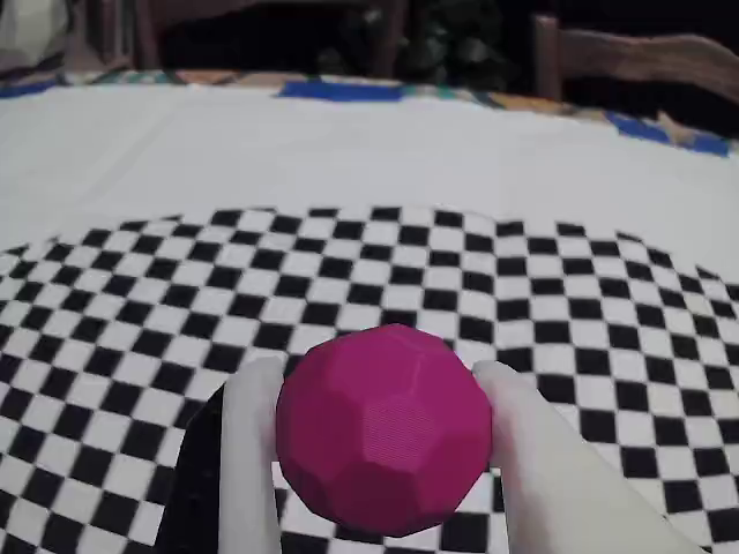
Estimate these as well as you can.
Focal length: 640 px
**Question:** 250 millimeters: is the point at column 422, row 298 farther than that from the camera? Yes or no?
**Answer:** yes

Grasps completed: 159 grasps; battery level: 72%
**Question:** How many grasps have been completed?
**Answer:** 159 grasps have been completed.

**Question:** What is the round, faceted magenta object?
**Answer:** A faceted ball

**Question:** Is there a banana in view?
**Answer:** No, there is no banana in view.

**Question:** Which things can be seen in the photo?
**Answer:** Magenta ball, gripper fingers, checkered surface, white cloth, chairs

